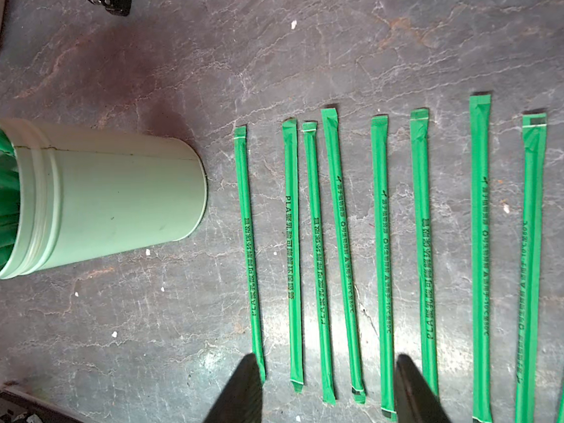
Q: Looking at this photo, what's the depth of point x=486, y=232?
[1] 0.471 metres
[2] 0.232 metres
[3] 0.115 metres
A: [2] 0.232 metres
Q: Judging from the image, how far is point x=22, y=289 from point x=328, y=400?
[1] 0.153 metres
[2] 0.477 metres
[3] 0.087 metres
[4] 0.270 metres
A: [2] 0.477 metres
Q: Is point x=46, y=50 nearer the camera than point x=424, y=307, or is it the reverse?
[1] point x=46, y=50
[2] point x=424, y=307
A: [2] point x=424, y=307
